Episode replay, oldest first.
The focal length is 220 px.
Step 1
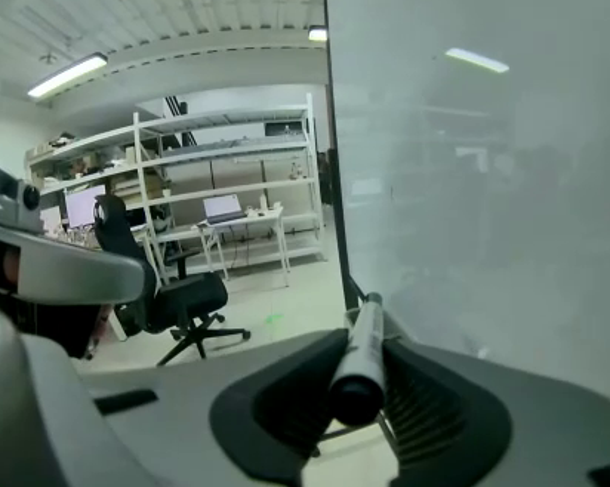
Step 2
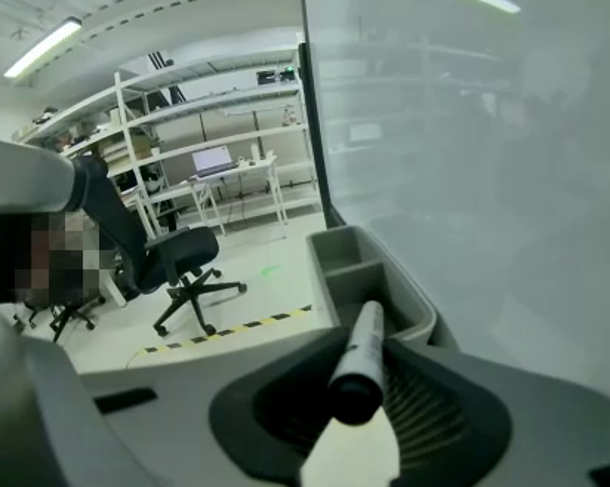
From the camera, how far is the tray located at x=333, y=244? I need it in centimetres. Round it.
about 26 centimeters

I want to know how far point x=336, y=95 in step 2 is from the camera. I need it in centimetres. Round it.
about 23 centimeters

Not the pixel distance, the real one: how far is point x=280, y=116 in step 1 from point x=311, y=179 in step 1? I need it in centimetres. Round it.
about 95 centimeters

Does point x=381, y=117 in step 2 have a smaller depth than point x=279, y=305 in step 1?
yes

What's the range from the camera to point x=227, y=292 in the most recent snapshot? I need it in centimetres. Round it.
about 181 centimeters

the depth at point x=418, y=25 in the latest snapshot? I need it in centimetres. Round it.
about 7 centimeters

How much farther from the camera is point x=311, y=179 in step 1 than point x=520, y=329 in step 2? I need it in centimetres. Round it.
254 centimeters

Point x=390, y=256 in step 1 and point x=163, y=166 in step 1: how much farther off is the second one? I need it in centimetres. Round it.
about 261 centimeters

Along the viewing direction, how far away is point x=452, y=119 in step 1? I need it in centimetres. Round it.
about 13 centimeters

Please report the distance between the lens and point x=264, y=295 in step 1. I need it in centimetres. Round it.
about 236 centimeters

